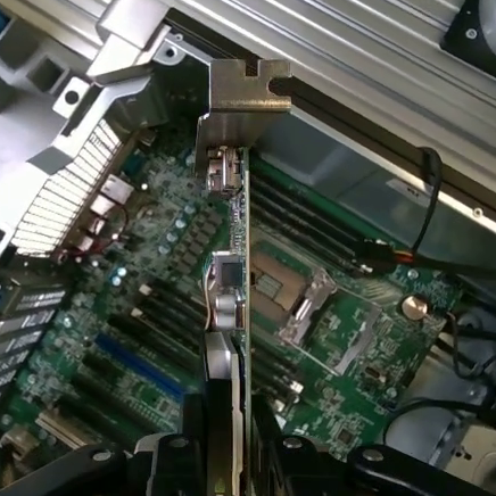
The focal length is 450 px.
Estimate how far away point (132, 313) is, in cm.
36.9
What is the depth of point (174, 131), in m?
0.401
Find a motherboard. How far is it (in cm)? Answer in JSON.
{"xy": [342, 335], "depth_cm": 37.6}
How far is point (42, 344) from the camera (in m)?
0.395
